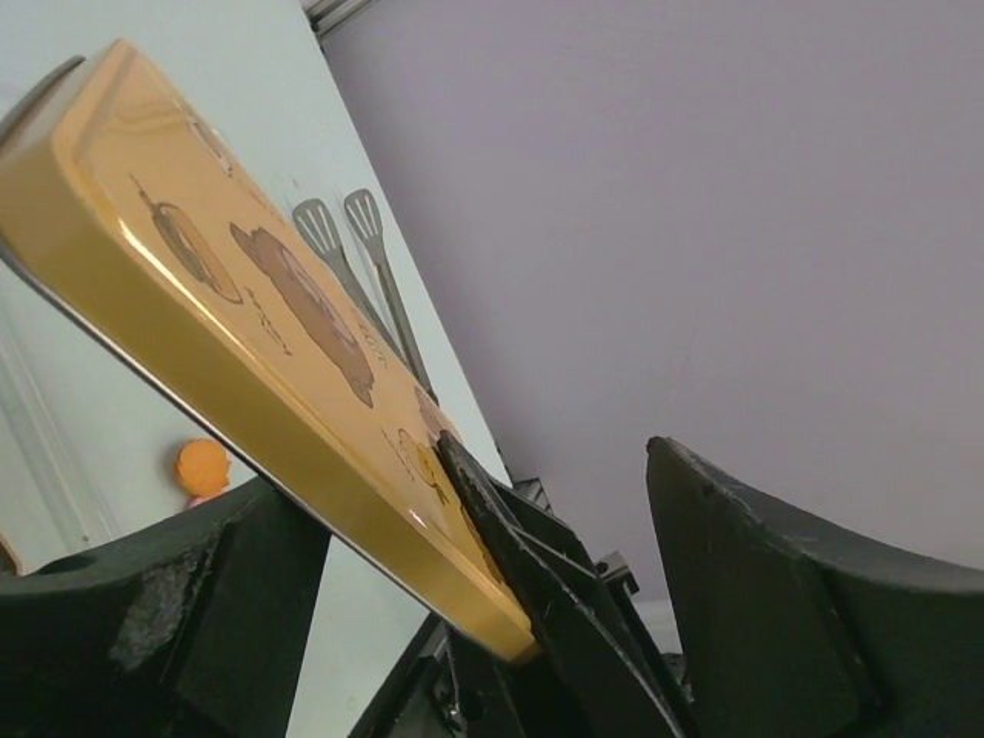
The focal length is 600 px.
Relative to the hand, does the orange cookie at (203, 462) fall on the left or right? Left, no doubt.
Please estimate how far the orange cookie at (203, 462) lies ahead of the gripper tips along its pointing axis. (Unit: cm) Roughly 14.5 cm ahead of the tips.
